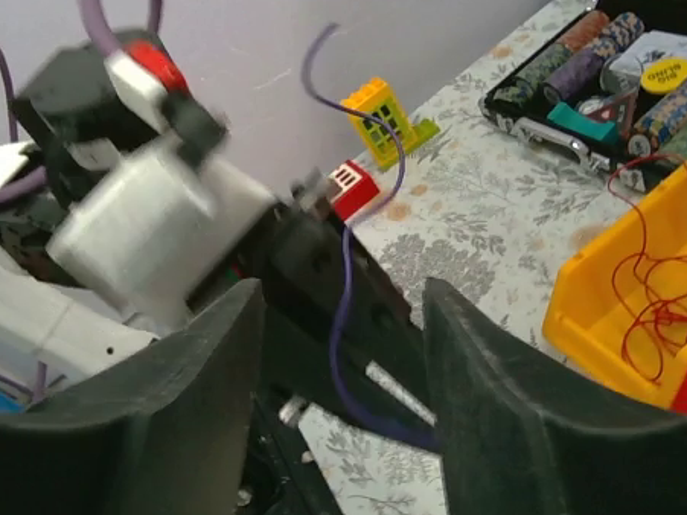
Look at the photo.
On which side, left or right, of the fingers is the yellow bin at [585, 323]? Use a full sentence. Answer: The yellow bin lies to the gripper's right.
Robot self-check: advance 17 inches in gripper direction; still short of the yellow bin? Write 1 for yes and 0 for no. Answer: 0
